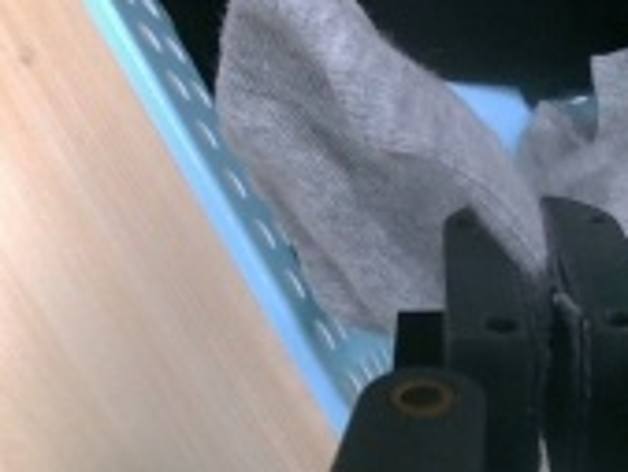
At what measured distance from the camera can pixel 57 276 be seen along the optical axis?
0.981 ft

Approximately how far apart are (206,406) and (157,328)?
0.032 metres

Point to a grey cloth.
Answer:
(373,146)

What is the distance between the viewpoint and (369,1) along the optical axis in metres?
0.267

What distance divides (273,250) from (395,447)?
145 millimetres

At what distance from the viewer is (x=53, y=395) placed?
0.981ft

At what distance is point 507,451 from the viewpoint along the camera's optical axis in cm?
7.8

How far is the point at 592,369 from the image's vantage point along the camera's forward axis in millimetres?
76

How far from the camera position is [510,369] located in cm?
7.7

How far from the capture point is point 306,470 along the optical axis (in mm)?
282

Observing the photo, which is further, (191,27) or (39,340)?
(39,340)

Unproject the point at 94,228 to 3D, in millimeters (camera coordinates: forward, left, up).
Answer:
(296, 74, 3)

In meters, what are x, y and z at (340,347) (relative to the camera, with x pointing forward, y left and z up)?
(0.214, -0.008, -0.029)

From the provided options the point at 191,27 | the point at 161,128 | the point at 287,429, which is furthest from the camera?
the point at 287,429

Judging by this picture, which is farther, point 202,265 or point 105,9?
point 202,265

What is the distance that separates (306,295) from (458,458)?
0.148 meters

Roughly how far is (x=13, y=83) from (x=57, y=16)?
28mm

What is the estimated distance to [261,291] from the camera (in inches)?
7.77
